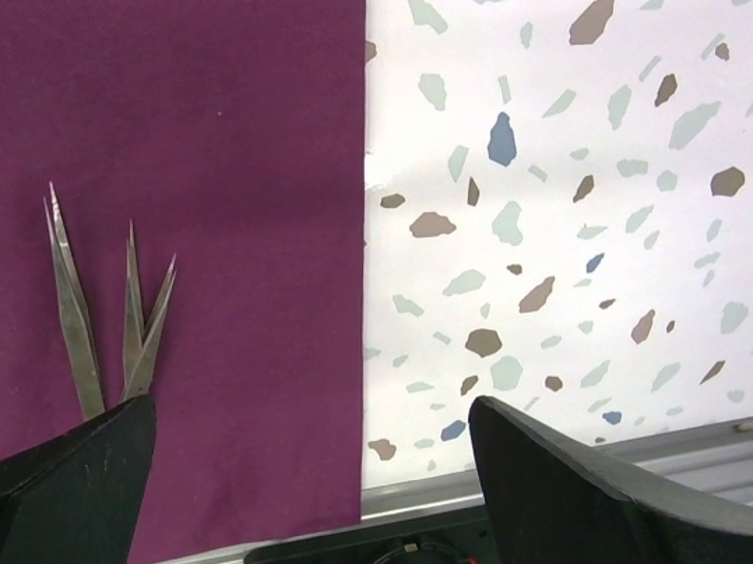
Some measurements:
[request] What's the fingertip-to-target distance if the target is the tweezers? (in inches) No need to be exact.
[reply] 4
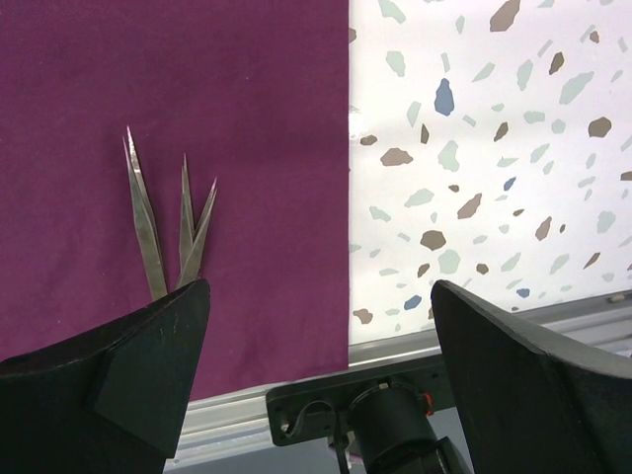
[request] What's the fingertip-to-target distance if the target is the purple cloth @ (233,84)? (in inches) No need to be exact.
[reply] 5
